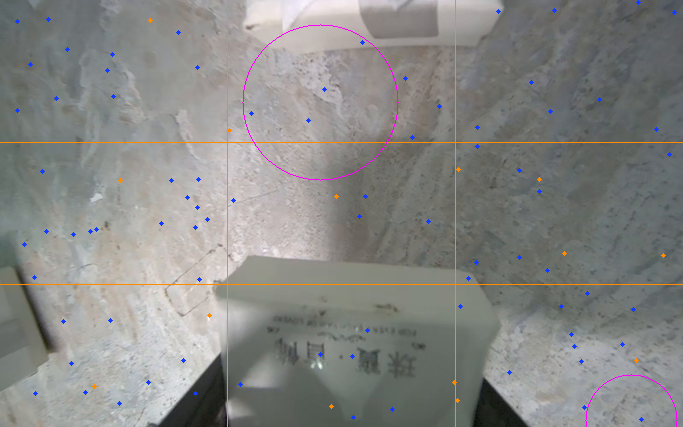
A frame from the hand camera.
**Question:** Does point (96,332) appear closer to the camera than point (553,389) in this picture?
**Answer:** No.

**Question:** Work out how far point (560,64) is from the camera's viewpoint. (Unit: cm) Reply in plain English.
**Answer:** About 9.9 cm from the camera.

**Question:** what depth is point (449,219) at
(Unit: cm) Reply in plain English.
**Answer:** Somewhere near 11.8 cm.

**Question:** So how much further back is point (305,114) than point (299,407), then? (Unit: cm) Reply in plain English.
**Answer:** That's about 5.1 cm.

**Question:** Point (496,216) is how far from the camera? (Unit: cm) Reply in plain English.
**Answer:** Approximately 11.4 cm.

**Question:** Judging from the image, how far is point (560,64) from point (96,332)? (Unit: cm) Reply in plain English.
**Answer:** Estimated: 28.6 cm.

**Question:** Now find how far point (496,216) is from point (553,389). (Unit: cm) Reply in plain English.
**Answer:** About 7.0 cm, straight-line.

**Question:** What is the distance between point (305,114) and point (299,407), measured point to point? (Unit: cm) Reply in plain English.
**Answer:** It comes to 10.1 cm.

